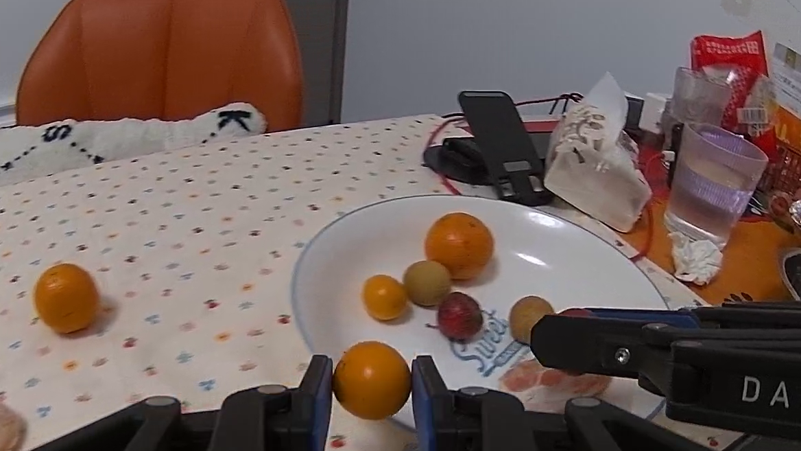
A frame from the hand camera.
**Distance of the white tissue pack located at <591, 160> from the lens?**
around 38.7 cm

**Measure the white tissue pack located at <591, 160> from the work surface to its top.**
around 8.7 cm

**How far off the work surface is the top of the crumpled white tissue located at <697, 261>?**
around 2.4 cm

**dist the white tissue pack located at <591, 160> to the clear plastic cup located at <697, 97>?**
around 25.5 cm

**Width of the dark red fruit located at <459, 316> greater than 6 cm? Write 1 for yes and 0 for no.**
0

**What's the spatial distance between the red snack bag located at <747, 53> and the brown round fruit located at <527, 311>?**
around 53.7 cm

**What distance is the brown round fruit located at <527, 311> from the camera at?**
around 26.3 cm

